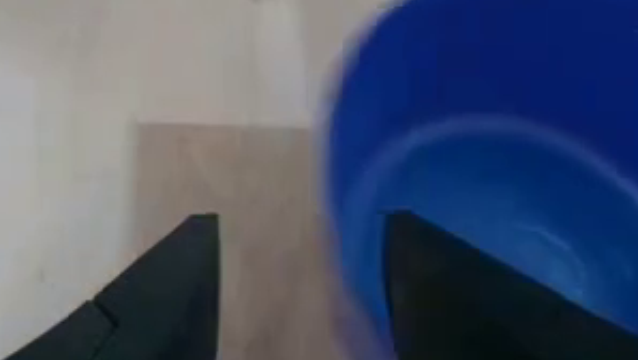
Question: Give the depth of the spot at 88,331 relative to the camera. Answer in centimeters. Leave out the unit.
Answer: 6.7

Question: From the spot at 48,283, how far is the spot at 367,228? Answer in centimeters. Leave out the unit.
Answer: 7.6

Question: Does the spot at 48,283 appear closer to the camera than the spot at 525,65 in this picture?
Answer: Yes.

Question: Has the spot at 367,228 got more than 10 cm of space between it and the camera?
Answer: Yes.

